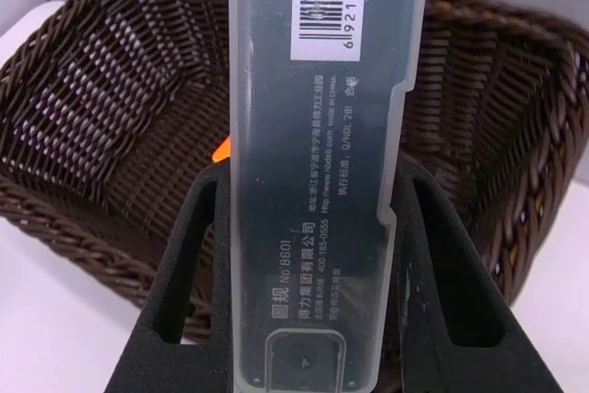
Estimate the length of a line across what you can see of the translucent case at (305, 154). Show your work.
Real span ~ 3.1 cm
Edges: (233, 154), (396, 154)
Span in pixels = 396 - 233 = 163 px
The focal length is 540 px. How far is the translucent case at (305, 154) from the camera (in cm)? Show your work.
Distance = focal length * real span / span in pixels = 540 * 3.1 / 163 = 10.3 cm
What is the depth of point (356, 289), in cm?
11.3
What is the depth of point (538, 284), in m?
0.287
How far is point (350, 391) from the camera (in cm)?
12.3
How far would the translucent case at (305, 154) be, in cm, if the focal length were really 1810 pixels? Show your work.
Distance = focal length * real span / span in pixels = 1810 * 3.1 / 163 = 34.4 cm
